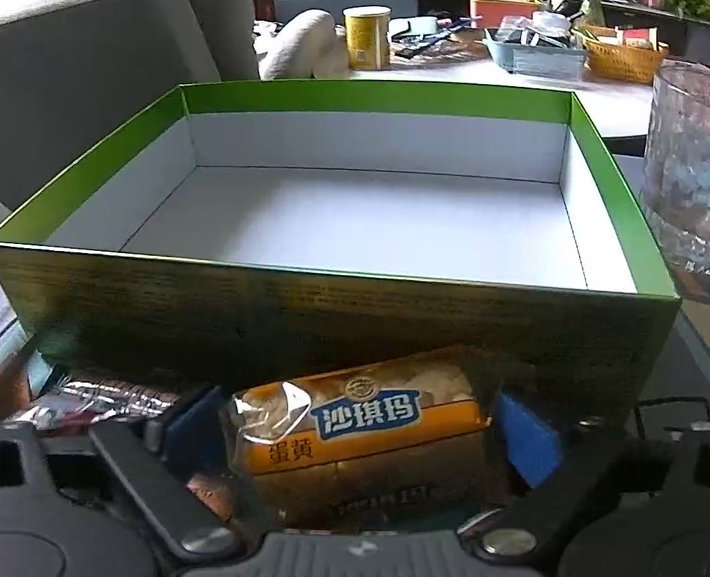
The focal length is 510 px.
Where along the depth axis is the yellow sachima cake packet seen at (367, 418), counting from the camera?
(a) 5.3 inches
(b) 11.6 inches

(a) 5.3 inches

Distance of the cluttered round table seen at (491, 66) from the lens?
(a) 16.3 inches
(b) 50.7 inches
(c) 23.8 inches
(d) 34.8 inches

(d) 34.8 inches

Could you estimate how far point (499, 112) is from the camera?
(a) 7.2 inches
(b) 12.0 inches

(b) 12.0 inches

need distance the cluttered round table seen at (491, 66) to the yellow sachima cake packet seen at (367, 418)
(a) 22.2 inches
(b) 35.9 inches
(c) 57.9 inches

(b) 35.9 inches

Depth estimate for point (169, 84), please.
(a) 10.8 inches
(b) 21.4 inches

(b) 21.4 inches

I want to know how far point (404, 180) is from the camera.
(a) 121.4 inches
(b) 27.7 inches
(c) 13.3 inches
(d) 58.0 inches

(c) 13.3 inches

